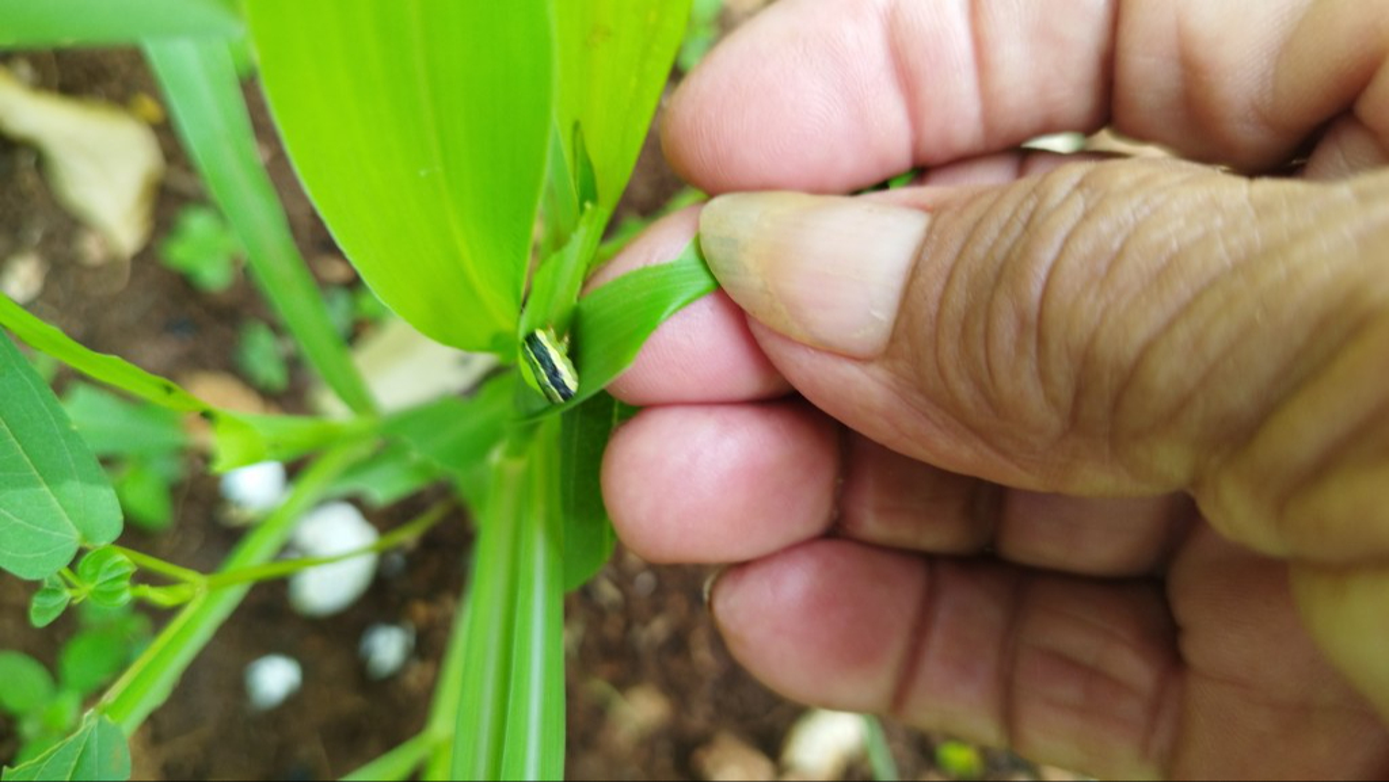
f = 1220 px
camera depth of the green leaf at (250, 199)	12.4cm.
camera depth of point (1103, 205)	8.7cm.
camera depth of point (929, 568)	13.4cm.
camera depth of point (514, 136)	9.4cm.
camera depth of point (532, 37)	8.8cm.
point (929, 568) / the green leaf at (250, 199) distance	8.2cm.
